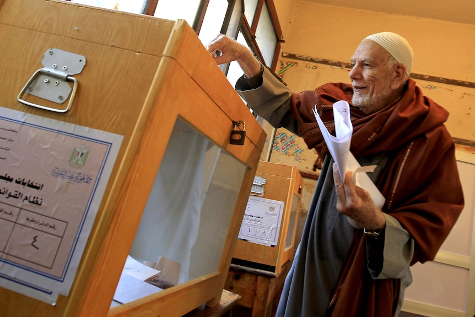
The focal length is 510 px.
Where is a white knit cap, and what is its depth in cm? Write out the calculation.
Position in the image: (395, 47)
Endpoints: (376, 33), (411, 61)
Size in the image = √((411 - 376)² + (61 - 33)²) = 45 px
Actual size ≈ 15.1 cm
Distance = focal length × actual size / size in the image = 510 × 15.1 / 45 = 171.1 cm
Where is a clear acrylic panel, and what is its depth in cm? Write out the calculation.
Position in the image: (187, 210)
Endpoints: (159, 290), (209, 139)
Size in the image = √((209 - 159)² + (290 - 139)²) = 159 px
Actual size ≈ 38.4 cm
Distance = focal length × actual size / size in the image = 510 × 38.4 / 159 = 123.2 cm
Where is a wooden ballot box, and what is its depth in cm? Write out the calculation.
Position in the image: (276, 216)
Endpoints: (258, 268), (284, 165)
Size in the image = √((284 - 258)² + (268 - 165)²) = 106 px
Actual size ≈ 47.7 cm
Distance = focal length × actual size / size in the image = 510 × 47.7 / 106 = 229.5 cm
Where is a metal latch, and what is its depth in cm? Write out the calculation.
Position in the image: (55, 79)
Endpoints: (33, 106), (75, 53)
Size in the image = √((75 - 33)² + (106 - 53)²) = 68 px
Actual size ≈ 12.2 cm
Distance = focal length × actual size / size in the image = 510 × 12.2 / 68 = 91.5 cm
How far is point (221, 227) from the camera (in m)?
1.323
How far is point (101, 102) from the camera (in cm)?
90.5
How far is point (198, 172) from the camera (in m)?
1.236
